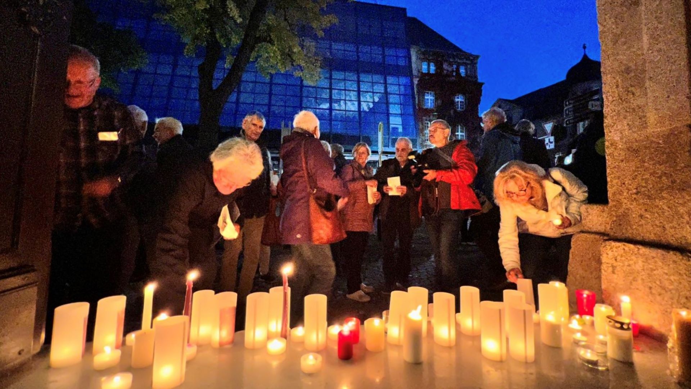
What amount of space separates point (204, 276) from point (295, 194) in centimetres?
97

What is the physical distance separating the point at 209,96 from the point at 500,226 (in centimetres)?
727

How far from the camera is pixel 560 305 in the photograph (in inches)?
81.2

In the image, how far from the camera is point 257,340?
1770mm

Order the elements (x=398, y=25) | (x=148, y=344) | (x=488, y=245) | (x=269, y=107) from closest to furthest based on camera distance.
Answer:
(x=148, y=344)
(x=488, y=245)
(x=269, y=107)
(x=398, y=25)

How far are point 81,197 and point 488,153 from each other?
4002mm

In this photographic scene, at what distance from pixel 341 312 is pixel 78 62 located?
2.95m

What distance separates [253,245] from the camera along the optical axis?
3.73 m

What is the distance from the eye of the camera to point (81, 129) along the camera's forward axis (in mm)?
2193

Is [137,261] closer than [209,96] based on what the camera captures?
Yes

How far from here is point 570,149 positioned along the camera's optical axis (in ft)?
14.6

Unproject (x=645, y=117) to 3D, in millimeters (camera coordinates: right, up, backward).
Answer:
(1858, 478, -2047)

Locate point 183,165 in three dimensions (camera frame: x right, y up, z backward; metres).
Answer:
(-1.11, 0.20, -2.26)

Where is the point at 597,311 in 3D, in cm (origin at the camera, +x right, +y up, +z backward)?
(148, -69, -195)

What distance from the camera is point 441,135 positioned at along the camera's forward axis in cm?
384

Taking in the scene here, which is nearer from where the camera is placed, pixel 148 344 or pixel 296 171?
pixel 148 344

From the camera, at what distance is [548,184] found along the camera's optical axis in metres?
2.74

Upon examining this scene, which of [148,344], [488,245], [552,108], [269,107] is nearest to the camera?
[148,344]

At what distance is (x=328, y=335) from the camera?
1939 mm

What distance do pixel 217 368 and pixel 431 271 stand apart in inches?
163

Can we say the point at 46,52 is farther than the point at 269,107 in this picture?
No

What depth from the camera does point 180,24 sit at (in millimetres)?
8391

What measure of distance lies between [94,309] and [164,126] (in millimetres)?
1667
